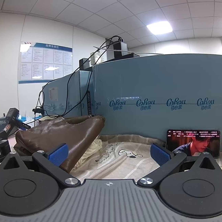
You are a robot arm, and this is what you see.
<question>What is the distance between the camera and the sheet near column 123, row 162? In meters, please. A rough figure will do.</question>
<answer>approximately 0.29m</answer>
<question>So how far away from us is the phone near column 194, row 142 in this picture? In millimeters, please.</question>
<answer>approximately 276mm</answer>
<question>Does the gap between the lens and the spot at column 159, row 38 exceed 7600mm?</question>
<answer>no</answer>
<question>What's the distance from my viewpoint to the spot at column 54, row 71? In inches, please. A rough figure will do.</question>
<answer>approximately 92in</answer>
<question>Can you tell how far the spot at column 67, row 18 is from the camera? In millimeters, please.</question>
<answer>approximately 2167mm</answer>
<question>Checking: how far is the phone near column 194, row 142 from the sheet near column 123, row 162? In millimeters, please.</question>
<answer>approximately 194mm</answer>
